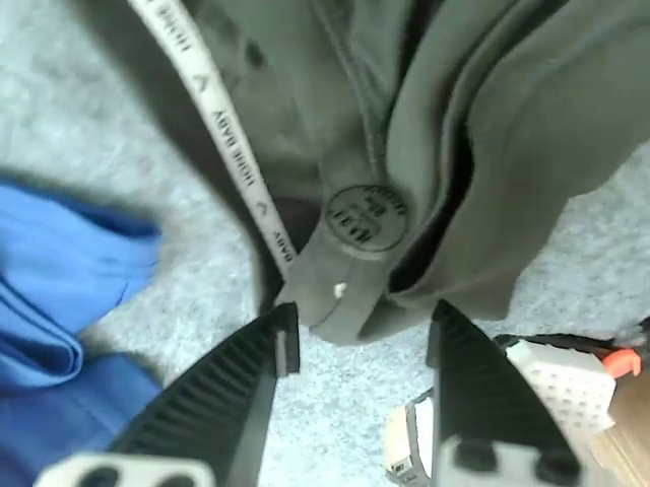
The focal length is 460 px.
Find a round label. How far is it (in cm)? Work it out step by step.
Location: (367, 218)
Edge pixels: (340, 242), (395, 194)
Size in the image = sqrt((395 - 340)^2 + (242 - 194)^2) = 73 px
Physical size ≈ 2.4 cm
Distance = focal length * physical size / size in the image = 460 * 2.4 / 73 = 15.1 cm
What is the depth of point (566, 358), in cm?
22.8
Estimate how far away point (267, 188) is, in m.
0.161
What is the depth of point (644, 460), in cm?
33.1
